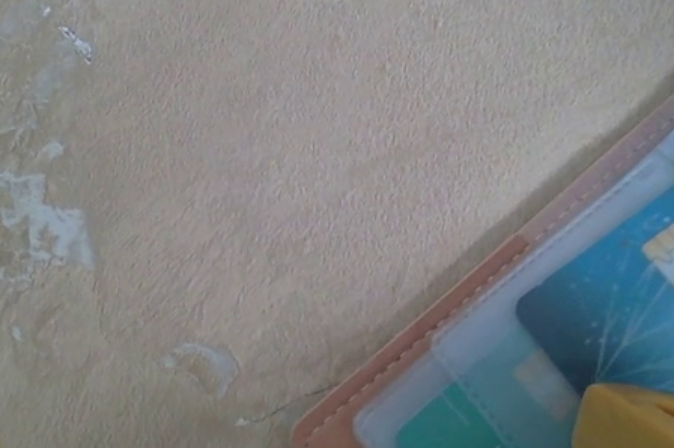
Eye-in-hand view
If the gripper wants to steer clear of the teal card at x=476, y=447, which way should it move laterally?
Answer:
left
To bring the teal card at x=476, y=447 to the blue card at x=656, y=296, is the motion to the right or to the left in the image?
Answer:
right
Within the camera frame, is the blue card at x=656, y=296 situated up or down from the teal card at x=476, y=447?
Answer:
up
